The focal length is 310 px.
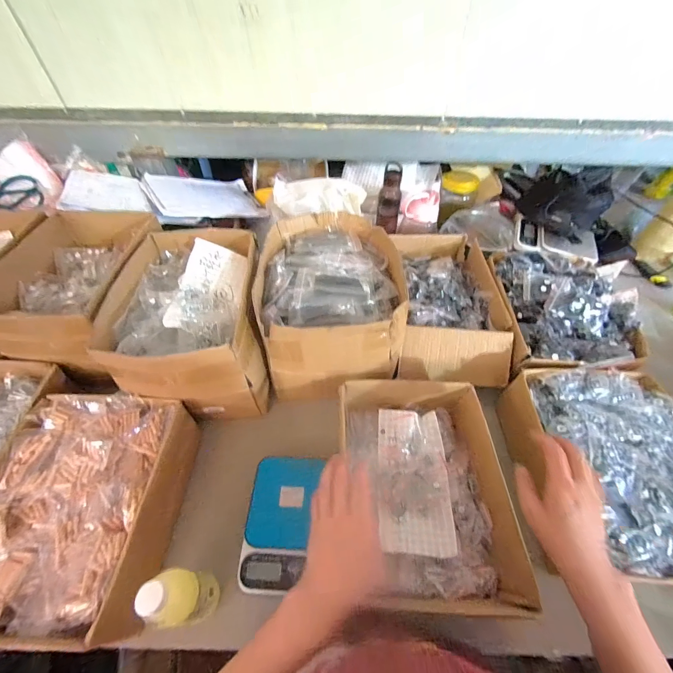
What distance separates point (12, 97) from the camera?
775 mm

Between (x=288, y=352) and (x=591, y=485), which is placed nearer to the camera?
(x=591, y=485)

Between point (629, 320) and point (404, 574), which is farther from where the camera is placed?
point (629, 320)

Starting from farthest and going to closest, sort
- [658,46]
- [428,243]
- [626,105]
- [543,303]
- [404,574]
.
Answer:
[626,105] → [658,46] → [428,243] → [543,303] → [404,574]

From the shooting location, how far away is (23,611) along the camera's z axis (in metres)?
0.387

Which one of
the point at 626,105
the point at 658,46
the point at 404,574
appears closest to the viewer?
the point at 404,574

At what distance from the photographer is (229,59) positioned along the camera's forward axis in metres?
0.707

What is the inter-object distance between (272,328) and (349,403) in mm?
198

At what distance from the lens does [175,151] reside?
0.856m

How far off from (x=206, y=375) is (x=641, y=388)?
2.588 feet

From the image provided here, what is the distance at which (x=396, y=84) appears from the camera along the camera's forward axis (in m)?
0.821

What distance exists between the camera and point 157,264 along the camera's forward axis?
2.149 feet

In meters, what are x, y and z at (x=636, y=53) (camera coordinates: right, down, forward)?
(1.095, -1.030, 1.141)

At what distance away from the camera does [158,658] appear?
1.844 feet

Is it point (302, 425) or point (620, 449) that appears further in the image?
point (302, 425)

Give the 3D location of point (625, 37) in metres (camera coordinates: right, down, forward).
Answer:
(1.057, -1.093, 1.145)

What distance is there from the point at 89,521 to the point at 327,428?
42.0cm

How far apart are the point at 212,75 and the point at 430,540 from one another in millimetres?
1053

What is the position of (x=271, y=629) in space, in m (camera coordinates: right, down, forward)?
(-0.069, 0.314, 0.334)

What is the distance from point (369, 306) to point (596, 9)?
5.137 ft

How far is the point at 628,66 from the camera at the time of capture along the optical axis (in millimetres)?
1175

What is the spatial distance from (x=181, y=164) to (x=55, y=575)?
1242mm

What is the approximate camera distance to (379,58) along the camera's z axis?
0.777 m
